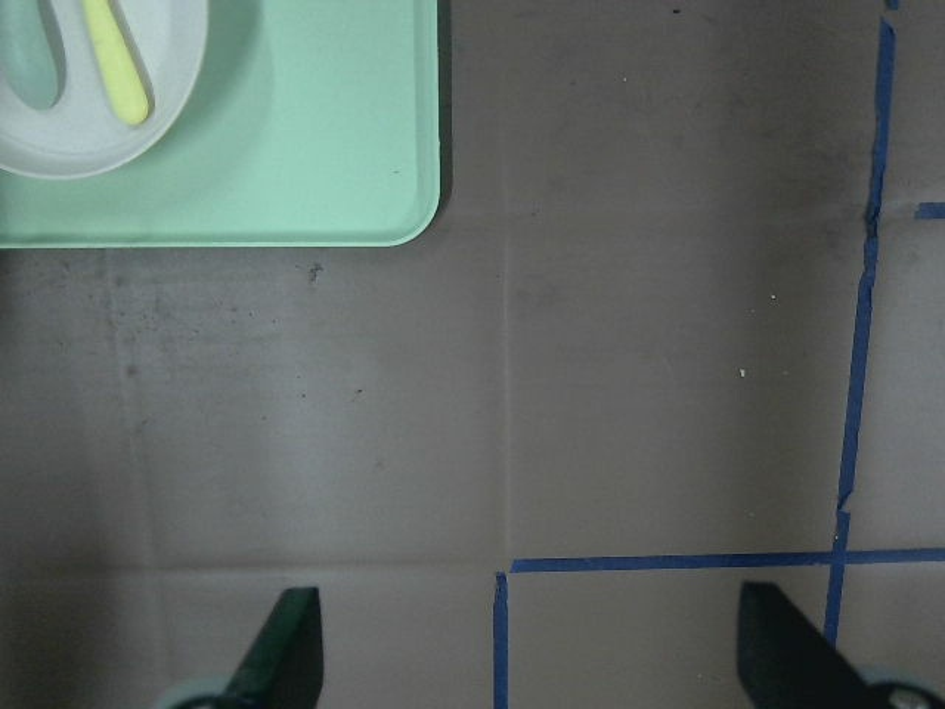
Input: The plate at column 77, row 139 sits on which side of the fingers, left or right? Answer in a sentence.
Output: With the gripper as reference, the plate at column 77, row 139 sits to the left.
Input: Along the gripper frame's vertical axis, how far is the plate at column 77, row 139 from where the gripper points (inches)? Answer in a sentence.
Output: According to the wrist camera, the plate at column 77, row 139 sits relative to the claw's center line at 6.5 inches up.
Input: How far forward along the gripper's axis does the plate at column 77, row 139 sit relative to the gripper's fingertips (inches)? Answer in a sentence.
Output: In the gripper's forward direction, the gap from the tips to the plate at column 77, row 139 measures 10.8 inches.
